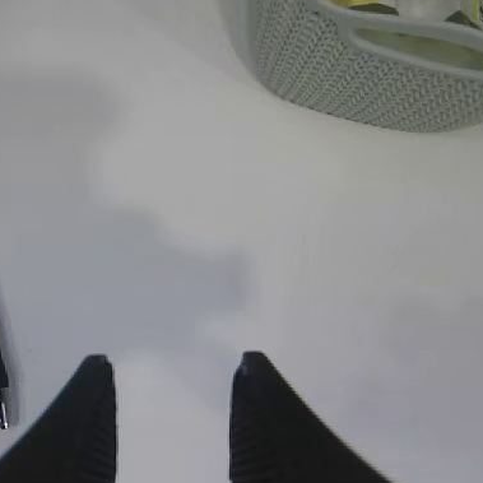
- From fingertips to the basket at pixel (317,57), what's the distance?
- 7.4 inches
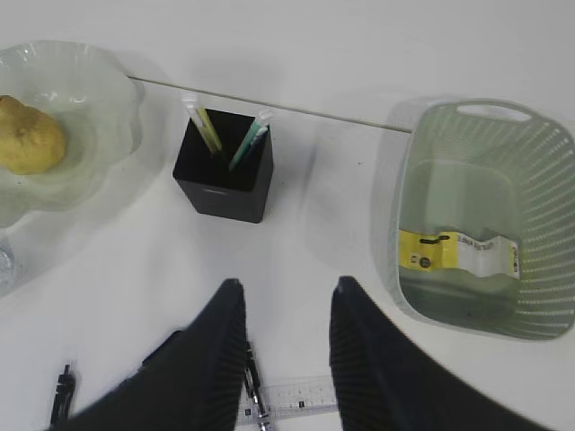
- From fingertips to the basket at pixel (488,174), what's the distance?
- 16.8 inches
